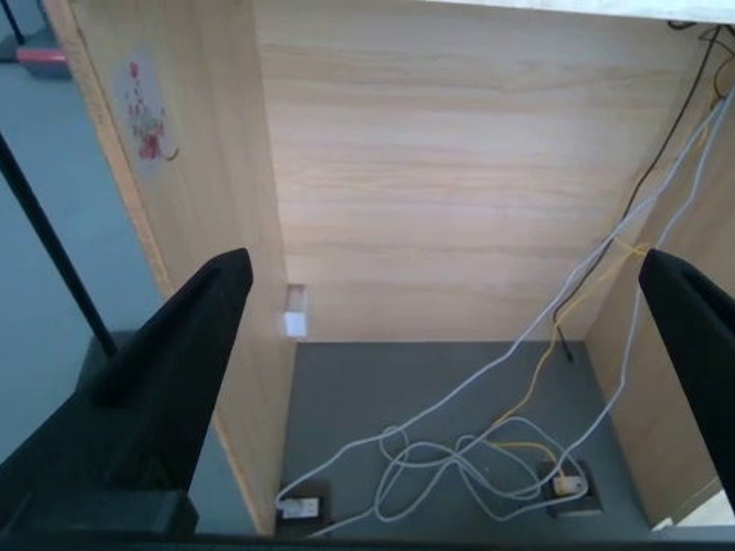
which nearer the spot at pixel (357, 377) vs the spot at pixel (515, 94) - the spot at pixel (515, 94)
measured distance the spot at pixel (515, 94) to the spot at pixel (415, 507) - 78.6 centimetres
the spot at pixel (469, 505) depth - 103.0 centimetres
